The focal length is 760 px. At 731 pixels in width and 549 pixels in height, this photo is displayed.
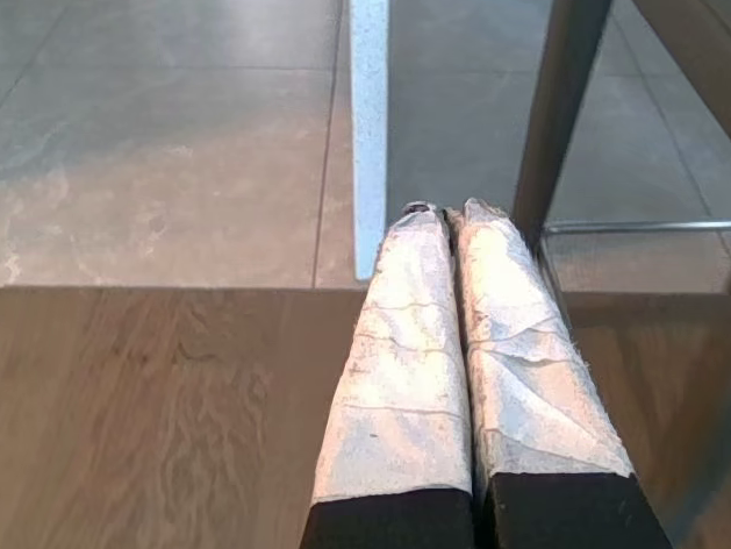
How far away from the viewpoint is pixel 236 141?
130.0 centimetres

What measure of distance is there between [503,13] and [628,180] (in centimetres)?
61.5

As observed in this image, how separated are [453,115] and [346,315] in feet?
1.685

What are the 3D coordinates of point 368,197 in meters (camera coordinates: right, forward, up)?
(0.006, 0.952, 0.098)

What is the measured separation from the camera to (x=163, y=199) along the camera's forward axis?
1.179 m

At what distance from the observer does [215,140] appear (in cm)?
129.9

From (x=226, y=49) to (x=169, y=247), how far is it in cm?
60.1

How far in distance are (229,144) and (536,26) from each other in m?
0.742

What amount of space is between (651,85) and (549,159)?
78.7 cm

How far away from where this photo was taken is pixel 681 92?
141.5cm

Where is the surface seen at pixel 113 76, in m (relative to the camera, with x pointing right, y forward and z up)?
(-0.481, 1.451, 0.379)

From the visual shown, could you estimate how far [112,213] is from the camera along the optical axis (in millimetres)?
1153

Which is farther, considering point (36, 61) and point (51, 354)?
point (36, 61)

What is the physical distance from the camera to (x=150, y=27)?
5.263 ft

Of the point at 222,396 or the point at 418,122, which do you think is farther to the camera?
the point at 418,122

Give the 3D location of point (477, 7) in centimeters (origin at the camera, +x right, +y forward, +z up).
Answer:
(24.9, 166.6, 59.2)

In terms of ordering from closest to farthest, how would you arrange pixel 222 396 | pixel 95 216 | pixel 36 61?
1. pixel 222 396
2. pixel 95 216
3. pixel 36 61

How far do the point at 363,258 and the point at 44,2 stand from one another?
1112 mm

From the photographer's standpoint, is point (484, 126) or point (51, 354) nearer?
point (51, 354)

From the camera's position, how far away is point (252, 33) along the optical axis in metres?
1.581

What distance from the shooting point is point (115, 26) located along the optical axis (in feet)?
5.253

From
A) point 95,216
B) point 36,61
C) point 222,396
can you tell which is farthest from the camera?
point 36,61

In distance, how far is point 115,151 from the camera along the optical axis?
127.0 centimetres
